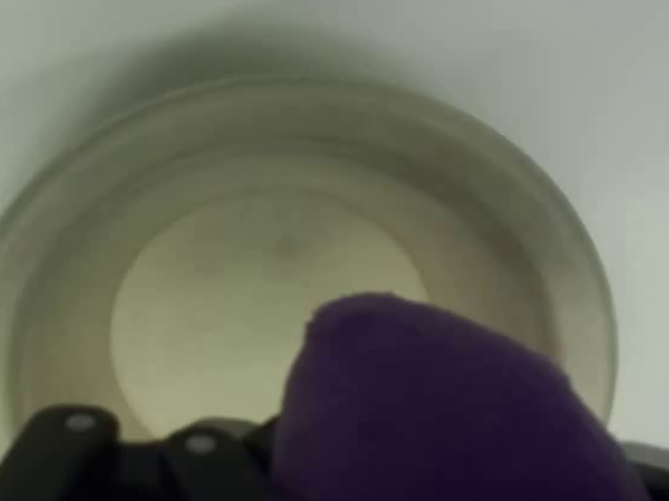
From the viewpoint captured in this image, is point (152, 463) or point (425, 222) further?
point (425, 222)

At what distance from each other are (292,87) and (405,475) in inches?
4.61

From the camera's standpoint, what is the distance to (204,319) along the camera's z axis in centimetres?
23.3

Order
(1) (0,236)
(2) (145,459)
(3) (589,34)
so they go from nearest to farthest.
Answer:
(2) (145,459) < (1) (0,236) < (3) (589,34)

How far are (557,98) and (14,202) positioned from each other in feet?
0.450

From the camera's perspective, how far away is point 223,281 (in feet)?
0.754

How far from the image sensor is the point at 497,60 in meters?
0.226

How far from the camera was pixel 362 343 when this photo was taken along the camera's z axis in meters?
0.137

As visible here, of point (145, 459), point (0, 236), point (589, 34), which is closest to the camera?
point (145, 459)

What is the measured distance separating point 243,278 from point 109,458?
0.113 meters

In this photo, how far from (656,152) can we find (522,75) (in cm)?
4.2

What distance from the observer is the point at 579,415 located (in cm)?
12.8

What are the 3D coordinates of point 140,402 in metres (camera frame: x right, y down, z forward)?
(-0.054, 0.042, 0.238)

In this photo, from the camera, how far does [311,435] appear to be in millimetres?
121

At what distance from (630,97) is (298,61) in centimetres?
8.3

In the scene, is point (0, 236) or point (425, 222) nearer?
point (0, 236)

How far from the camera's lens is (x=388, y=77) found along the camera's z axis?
0.734ft

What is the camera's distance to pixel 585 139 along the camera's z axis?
0.780 ft

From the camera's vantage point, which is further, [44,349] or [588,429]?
[44,349]

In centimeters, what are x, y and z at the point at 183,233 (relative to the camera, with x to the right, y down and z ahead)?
(-3.9, -0.4, 22.4)

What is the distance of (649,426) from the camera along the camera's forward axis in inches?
10.87

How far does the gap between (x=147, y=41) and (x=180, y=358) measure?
0.084 metres

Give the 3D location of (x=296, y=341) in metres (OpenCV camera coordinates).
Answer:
(-0.011, 0.025, 0.238)
